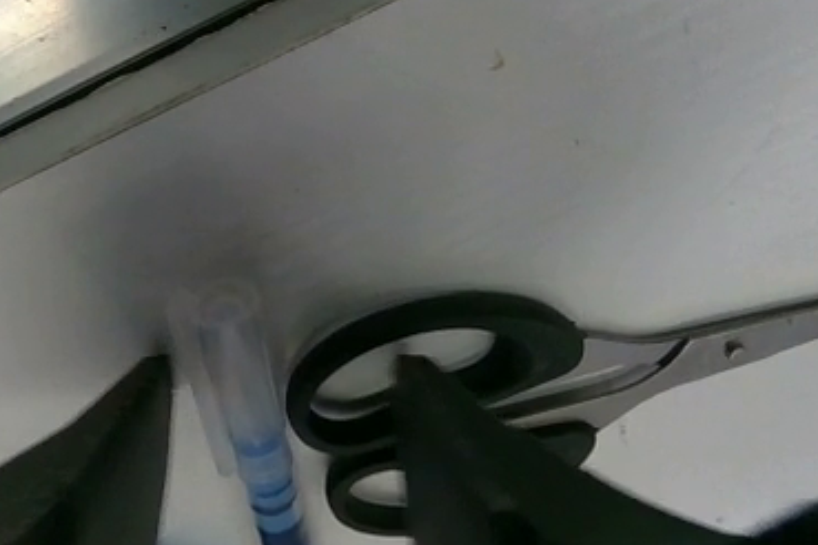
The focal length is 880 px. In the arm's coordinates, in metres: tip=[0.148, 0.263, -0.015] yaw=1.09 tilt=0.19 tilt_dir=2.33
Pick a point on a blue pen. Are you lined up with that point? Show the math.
Blue pen: pixel (220, 342)
Where the gripper would land: (280, 375)
Gap right in the picture ≈ -0.010 m
Gap up in the picture ≈ 0.012 m
Picture right, in the arm's axes = (cos(yaw), sin(yaw)) = (cos(1.09), sin(1.09)) = (0.462, 0.887)
Picture up, in the arm's axes = (-sin(yaw), cos(yaw)) = (-0.887, 0.462)
Move = gap right · picture right + gap up · picture up = -0.010 · (0.462, 0.887) + 0.012 · (-0.887, 0.462) = (-0.015, -0.003) m
New position = tip + move = (0.148, 0.263) + (-0.015, -0.003) = (0.133, 0.260) m
Length of the move = √((-0.015)² + (-0.003)²) = 0.015 m
Lined up (within 0.02 m)? 0.015 < 0.02, so yes
